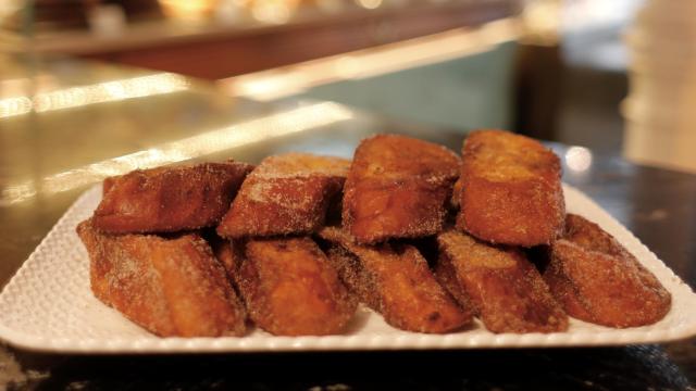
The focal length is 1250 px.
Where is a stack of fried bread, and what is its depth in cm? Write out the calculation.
Pixel: (364, 243)
Edge pixels: (82, 239), (656, 278)
Apparent size = √((656 − 82)² + (278 − 239)²) = 575 px
Physical size ≈ 27.0 cm
Depth = focal length × physical size ÷ apparent size = 1250 × 27.0 ÷ 575 = 58.7 cm
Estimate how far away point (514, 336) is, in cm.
53.5
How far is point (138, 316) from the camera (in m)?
0.550
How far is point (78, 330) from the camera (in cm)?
54.6
